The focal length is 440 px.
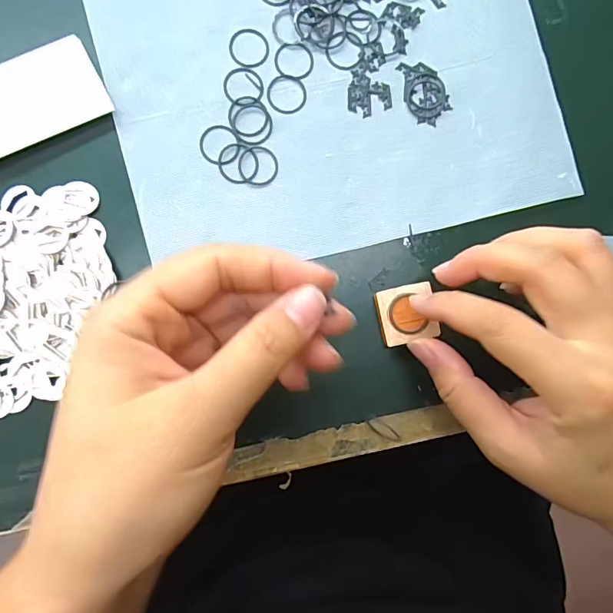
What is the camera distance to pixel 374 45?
23.9 centimetres

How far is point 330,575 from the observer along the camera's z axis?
306 millimetres

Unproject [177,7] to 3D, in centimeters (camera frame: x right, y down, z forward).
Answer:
(-6.7, -15.6, 23.0)

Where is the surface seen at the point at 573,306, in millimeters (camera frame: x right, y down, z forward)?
(104, 0, 171)

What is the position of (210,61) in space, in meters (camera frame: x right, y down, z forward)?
(-0.050, -0.128, 0.230)

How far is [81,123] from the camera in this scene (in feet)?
0.726

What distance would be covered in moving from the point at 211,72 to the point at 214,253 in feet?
0.419

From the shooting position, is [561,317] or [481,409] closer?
[561,317]

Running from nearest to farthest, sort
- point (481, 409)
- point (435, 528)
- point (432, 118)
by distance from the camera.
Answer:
point (481, 409), point (432, 118), point (435, 528)

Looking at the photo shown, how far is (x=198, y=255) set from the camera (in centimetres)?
15.4

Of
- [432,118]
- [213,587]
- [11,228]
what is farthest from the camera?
[213,587]

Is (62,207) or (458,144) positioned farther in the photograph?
(458,144)

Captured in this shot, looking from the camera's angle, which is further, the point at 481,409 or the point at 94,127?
the point at 94,127

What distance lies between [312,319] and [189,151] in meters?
0.125

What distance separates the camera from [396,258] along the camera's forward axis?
9.34 inches

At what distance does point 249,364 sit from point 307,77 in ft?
0.561

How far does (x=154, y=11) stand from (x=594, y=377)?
0.263 meters

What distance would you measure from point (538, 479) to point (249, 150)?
0.675ft

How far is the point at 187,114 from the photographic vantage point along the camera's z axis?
0.228 m

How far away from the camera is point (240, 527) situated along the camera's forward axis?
0.299m

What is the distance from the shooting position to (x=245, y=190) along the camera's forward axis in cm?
22.9

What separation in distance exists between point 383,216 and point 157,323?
135 mm

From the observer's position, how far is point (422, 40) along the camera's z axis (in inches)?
9.50
